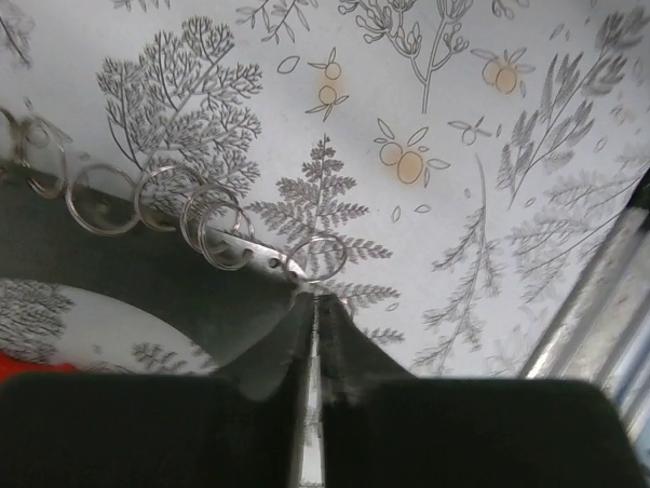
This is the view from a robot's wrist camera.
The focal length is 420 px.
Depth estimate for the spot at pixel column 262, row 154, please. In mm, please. 152 millimetres
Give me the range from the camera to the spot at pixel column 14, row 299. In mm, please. 134 millimetres
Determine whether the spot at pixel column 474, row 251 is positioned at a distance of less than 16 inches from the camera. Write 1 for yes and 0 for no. 1
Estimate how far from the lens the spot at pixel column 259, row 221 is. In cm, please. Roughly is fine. 15 centimetres
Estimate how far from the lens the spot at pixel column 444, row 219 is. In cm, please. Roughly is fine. 18 centimetres
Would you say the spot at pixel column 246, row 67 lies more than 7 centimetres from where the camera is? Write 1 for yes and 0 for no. 1
